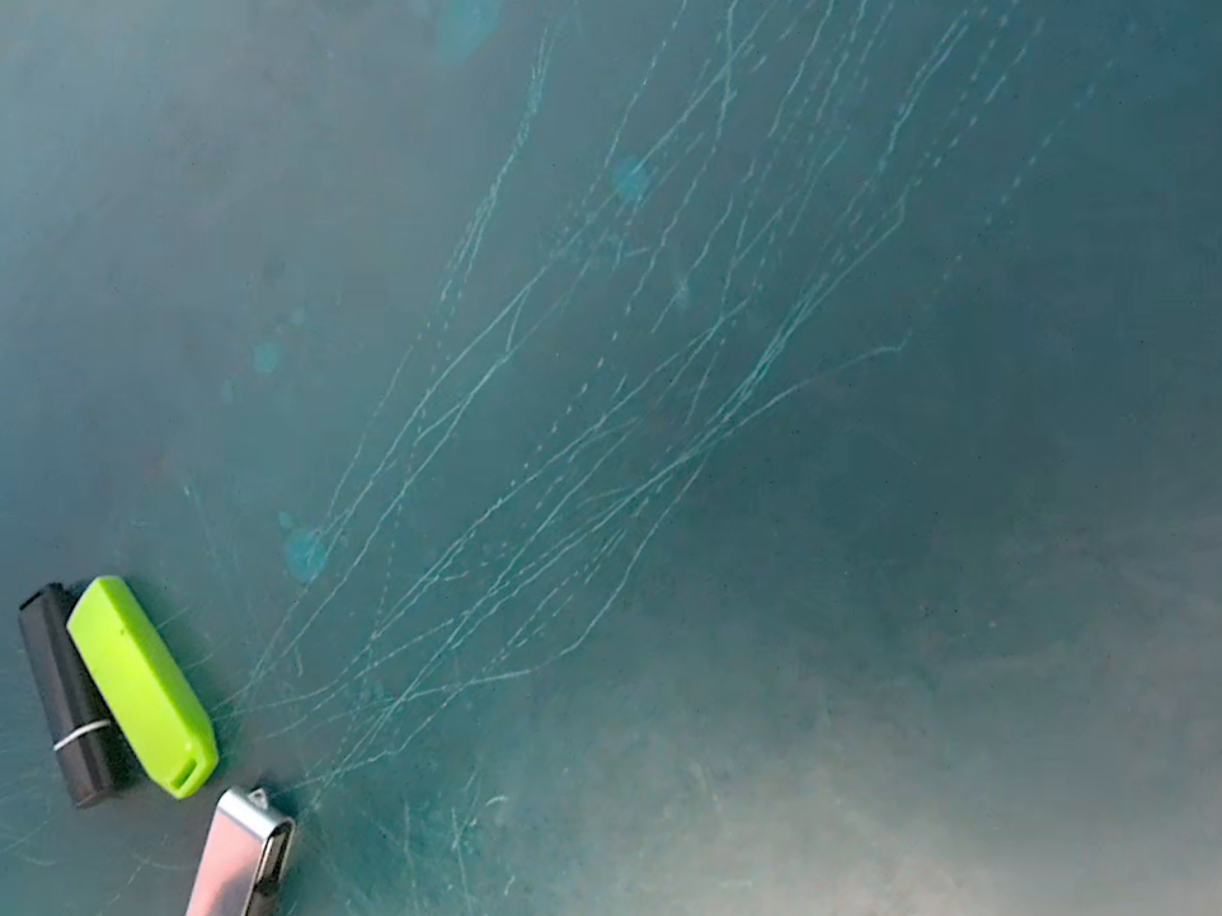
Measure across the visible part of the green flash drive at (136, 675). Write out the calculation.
Real size ~ 6.0 cm
Opposite edges: (86, 589), (200, 784)
Apparent size = sqrt((200 - 86)**2 + (784 - 589)**2) = 226 px
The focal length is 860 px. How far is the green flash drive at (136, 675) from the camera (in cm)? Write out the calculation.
Depth = focal length * real size / apparent size = 860 * 6.0 / 226 = 22.8 cm
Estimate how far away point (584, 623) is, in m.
0.175
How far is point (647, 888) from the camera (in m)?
0.169
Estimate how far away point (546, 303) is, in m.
0.179
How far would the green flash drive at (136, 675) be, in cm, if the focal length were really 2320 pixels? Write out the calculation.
Depth = focal length * real size / apparent size = 2320 * 6.0 / 226 = 61.6 cm
